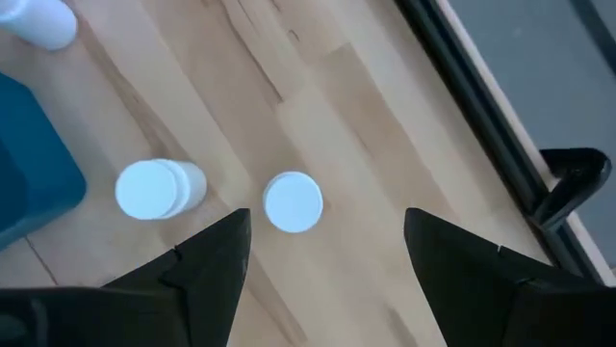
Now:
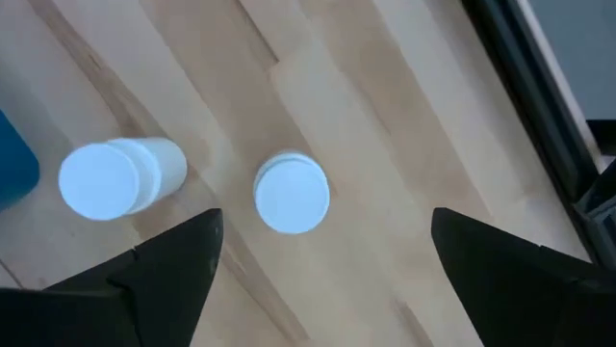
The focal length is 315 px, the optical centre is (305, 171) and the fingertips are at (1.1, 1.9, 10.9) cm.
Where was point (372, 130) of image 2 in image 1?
[360, 155]
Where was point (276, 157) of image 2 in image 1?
[280, 174]
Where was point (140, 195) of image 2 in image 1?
[176, 200]
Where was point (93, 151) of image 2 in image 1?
[144, 166]
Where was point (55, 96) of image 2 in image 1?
[104, 128]
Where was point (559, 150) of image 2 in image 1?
[516, 174]
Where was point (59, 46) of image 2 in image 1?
[109, 87]
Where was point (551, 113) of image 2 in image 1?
[507, 144]
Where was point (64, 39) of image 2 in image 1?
[113, 81]
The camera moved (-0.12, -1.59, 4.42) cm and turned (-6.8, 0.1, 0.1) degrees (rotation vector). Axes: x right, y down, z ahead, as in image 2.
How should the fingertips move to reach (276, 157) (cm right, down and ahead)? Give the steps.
Match in image 1: (280, 174)
Lens distortion: small
Corrected for the turn = (280, 174) rotated by (6.8, -0.1, -0.1) degrees = (279, 137)
Parallax in y = 137 − 157 = -20 px
Pixels from centre = 137 − 171 = -34 px
Depth = (focal length × move down − pixels from centre × move ahead) / parallax = (315 × (-1.59) − (-34) × 4.42) / (-20) = (-500.85 − (-150.28)) / (-20) = -350.57 / (-20) = 17.5 cm
Right of the camera = (x − centre x) × depth / focal length = (276 − 305) × 17.5 / 315 = -1.6 cm
Down from the camera = (y − centre y) × depth / focal length = (157 − 171) × 17.5 / 315 = -0.8 cm
Offset = (right, down, depth) − fingertips = (-1.6, -0.8, 17.5) − (1.1, 1.9, 10.9) = (-2.7, -2.7, 6.6) cm
Would closing now pinch that exact spot? no
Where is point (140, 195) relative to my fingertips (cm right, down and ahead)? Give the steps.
Match in image 1: (176, 200)
Lens distortion: small
Corrected for the turn = (176, 200) rotated by (6.8, -0.1, -0.1) degrees = (176, 163)
Parallax in x = 176 − 140 = 36 px
Pixels from centre = 176 − 305 = -129 px
Depth = (focal length × move right − pixels from centre × move ahead) / parallax = (315 × (-0.12) − (-129) × 4.42) / 36 = (-37.8 − (-570.18)) / 36 = 532.38 / 36 = 14.8 cm
Right of the camera ≈ -7.9 cm
Down from the camera ≈ 1.1 cm
Offset = (right, down, depth) − fingertips = (-7.9, 1.1, 14.8) − (1.1, 1.9, 10.9) = (-9.0, -0.8, 3.9) cm
Would closing now pinch that exact spot? no
